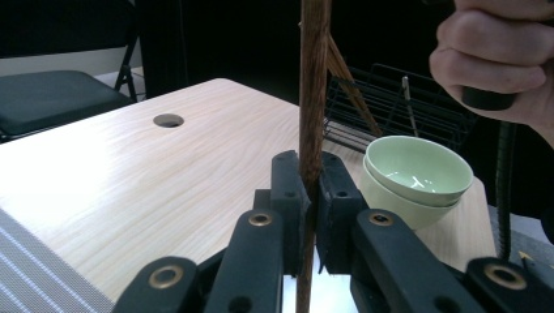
[request] Which is farther away in this picture, the chopstick near <312, 77> or the spot at <5, 271>?
[reply] spot at <5, 271>
[request] how much deeper in the frame is the spot at <290, 26> than the spot at <251, 231>
[cm] Round it.
[reply] 108
[request] What depth would a depth sensor at the camera report for the spot at <459, 59>? [cm] Round it.
[reply] 16
[request] How far apart are the chopstick near <312, 77> and the spot at <203, 50> in real space, point to point? [cm] Round it.
[reply] 153
